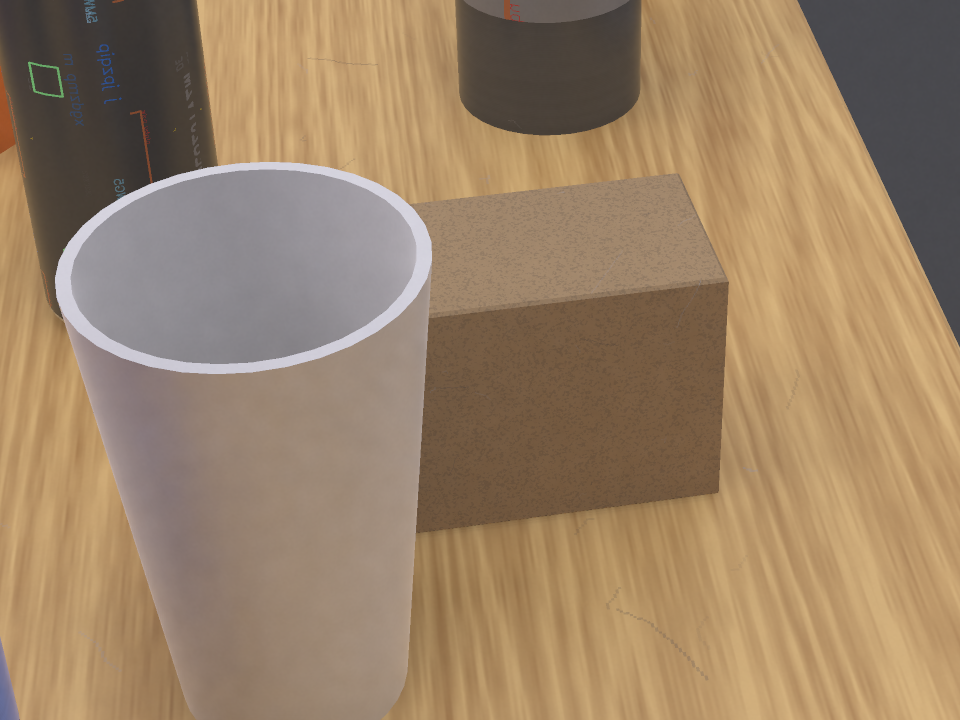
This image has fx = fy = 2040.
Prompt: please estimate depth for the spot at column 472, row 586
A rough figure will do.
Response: The depth is 485 mm.

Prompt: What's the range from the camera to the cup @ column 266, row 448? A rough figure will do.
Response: 381 mm or so.

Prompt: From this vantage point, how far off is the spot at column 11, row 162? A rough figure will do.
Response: Looks like 649 mm.

